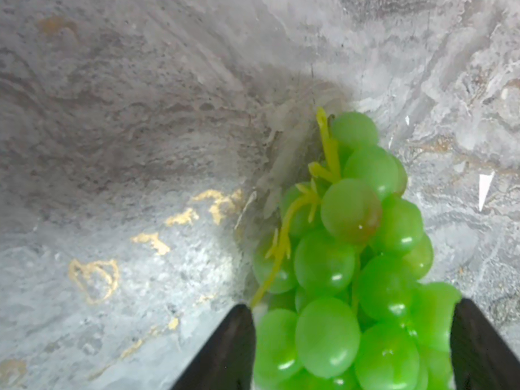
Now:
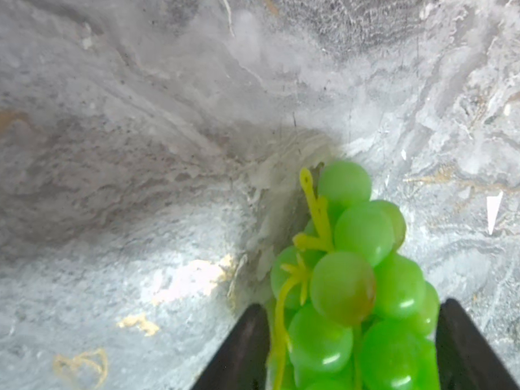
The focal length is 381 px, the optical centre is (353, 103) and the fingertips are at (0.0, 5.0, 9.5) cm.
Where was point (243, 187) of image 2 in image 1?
[259, 126]
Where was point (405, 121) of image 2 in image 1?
[411, 89]
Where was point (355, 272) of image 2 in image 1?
[363, 198]
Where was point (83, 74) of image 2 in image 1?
out of view
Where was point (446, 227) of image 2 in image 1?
[440, 197]
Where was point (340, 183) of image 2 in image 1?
[349, 130]
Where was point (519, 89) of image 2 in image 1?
[517, 76]
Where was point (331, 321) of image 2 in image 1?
[338, 239]
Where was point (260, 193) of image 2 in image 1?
[274, 134]
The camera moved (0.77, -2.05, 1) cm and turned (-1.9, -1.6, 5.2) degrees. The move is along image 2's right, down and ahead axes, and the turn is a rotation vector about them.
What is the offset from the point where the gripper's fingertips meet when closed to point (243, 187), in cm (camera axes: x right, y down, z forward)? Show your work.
Match in image 1: (259, 126)
Lens distortion: small
Without the rotation = (259, 126) rotated by (1.9, 1.6, -5.2) degrees = (272, 121)
Disparity in y = 121 - 187 = -66 px
Pixels from centre = 121 - 103 = 18 px
Depth = (focal length * move down - pixels from centre * move ahead) / disparity = (381 * (-2.05) - 18 * 1) / (-66) = (-781.05 - 18) / (-66) = -799.05 / (-66) = 12.1 cm
Right of the camera: about -3.5 cm
Down from the camera: about 2.5 cm
From the fingertips = (right, down, depth) - fingertips = (-3.5, 2.5, 12.1) - (0.0, 5.0, 9.5) = (-3.5, -2.5, 2.6) cm
Between the fingers? no
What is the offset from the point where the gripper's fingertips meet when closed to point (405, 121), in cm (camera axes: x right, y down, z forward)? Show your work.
Match in image 1: (411, 89)
Lens distortion: small
Without the rotation = (411, 89) rotated by (1.9, 1.6, -5.2) degrees = (420, 71)
Disparity in y = 71 - 121 = -50 px
Pixels from centre = 71 - 103 = -32 px
Depth = (focal length * move down - pixels from centre * move ahead) / disparity = (381 * (-2.05) - (-32) * 1) / (-50) = (-781.05 - (-32)) / (-50) = -749.05 / (-50) = 15.0 cm
Right of the camera = (x - centre x) * depth / focal length = (405 - 353) * 15.0 / 381 = 2.0 cm
Down from the camera = (y - centre y) * depth / focal length = (121 - 103) * 15.0 / 381 = 0.7 cm
From the fingertips = (right, down, depth) - fingertips = (2.0, 0.7, 15.0) - (0.0, 5.0, 9.5) = (2.0, -4.3, 5.5) cm
Between the fingers? no
